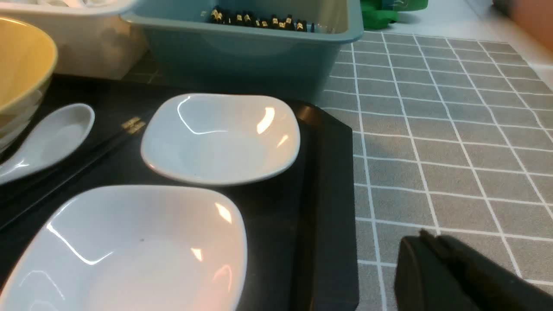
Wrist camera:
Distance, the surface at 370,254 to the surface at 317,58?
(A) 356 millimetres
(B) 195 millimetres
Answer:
B
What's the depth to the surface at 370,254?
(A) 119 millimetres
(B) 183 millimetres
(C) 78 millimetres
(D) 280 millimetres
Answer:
D
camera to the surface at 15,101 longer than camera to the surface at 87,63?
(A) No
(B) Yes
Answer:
A
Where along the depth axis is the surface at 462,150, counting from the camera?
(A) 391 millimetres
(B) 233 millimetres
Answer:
A
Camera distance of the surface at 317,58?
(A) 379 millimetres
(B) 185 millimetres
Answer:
A
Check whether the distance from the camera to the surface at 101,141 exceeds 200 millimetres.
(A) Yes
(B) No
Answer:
A
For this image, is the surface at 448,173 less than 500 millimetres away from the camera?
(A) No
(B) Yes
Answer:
B
